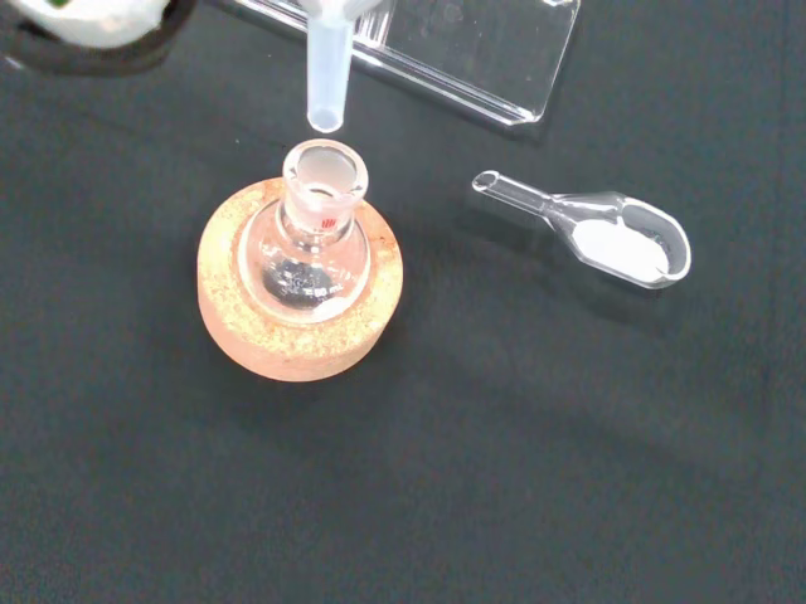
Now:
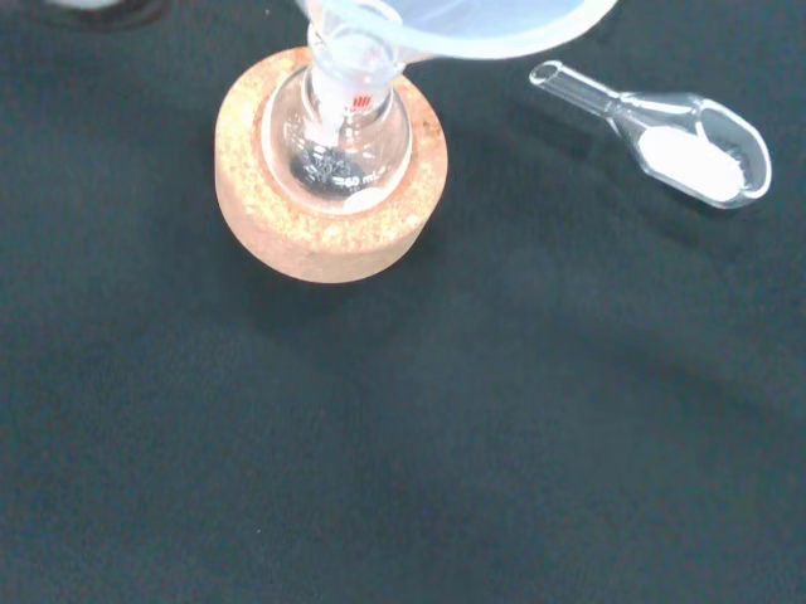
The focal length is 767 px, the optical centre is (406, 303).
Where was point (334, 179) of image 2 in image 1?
[304, 290]
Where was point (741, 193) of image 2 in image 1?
[663, 276]
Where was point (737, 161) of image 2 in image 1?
[661, 246]
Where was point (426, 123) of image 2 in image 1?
[382, 238]
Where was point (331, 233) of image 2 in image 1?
[304, 342]
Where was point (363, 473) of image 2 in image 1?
[342, 554]
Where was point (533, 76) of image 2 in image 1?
[475, 184]
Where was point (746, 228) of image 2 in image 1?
[672, 304]
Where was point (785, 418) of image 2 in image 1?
[718, 474]
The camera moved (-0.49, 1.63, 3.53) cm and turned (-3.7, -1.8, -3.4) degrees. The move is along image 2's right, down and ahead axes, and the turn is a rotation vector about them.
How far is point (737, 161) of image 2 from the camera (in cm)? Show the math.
Match in image 1: (661, 246)
Lens distortion: small
With the camera's turn undone = (661, 246) rotated by (3.7, 1.8, 3.4) degrees = (694, 211)
Shift in y = 211 − 161 = 50 px
Pixels from centre = 211 − 303 = -92 px
Depth = (focal length × move down − pixels from centre × move ahead) ÷ shift = (767 × 1.63 − (-92) × 3.53) ÷ 50 = (1250.21 − (-324.76)) ÷ 50 = 1574.97 ÷ 50 = 31.5 cm
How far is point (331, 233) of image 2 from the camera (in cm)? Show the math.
Match in image 1: (304, 342)
Lens distortion: small
With the camera's turn undone = (304, 342) rotated by (3.7, 1.8, 3.4) degrees = (328, 287)
Shift in y = 287 − 233 = 54 px
Pixels from centre = 287 − 303 = -16 px
Depth = (focal length × move down − pixels from centre × move ahead) ÷ shift = (767 × 1.63 − (-16) × 3.53) ÷ 54 = (1250.21 − (-56.48)) ÷ 54 = 1306.69 ÷ 54 = 24.2 cm
